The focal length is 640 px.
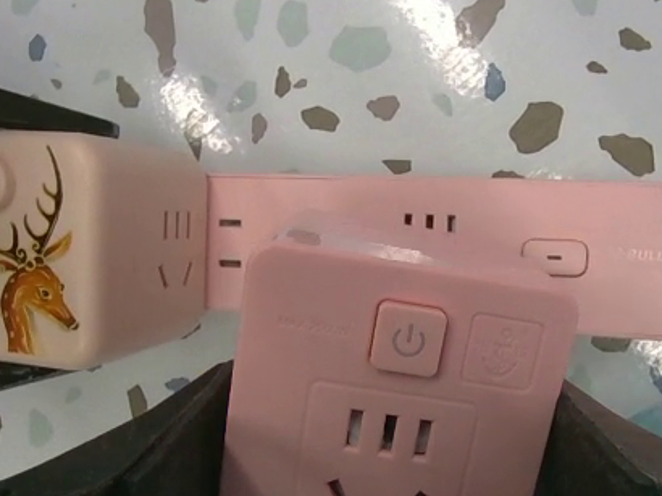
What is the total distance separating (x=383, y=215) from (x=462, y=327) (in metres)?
0.084

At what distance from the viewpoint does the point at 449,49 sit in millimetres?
216

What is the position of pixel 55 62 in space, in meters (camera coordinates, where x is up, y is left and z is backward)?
(0.070, 0.104, -0.256)

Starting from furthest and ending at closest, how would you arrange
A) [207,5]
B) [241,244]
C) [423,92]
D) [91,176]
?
[207,5]
[423,92]
[241,244]
[91,176]

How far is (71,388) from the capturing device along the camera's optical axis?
0.829ft

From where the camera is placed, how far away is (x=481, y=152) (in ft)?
0.696

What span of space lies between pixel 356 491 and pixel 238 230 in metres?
0.103

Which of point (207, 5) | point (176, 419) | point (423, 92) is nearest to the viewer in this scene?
point (176, 419)

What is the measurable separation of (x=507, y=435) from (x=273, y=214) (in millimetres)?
106

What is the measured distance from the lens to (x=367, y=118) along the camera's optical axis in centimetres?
22.3

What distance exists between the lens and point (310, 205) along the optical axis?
0.189 meters

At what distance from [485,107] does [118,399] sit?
0.173 meters

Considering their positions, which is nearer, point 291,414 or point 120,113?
point 291,414

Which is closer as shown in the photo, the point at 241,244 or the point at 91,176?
the point at 91,176

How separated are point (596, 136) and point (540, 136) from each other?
1.8 centimetres

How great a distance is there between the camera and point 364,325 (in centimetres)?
10.9

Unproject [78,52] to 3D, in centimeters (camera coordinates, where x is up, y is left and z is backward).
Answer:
(7.3, 9.4, -25.3)

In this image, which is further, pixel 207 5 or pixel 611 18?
pixel 207 5

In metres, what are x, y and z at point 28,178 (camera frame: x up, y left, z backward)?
(0.016, 0.069, -0.154)

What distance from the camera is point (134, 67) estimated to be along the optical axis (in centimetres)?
24.7

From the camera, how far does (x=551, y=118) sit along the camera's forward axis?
20.6 centimetres

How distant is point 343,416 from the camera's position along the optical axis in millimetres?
109

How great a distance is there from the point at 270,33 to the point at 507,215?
110mm
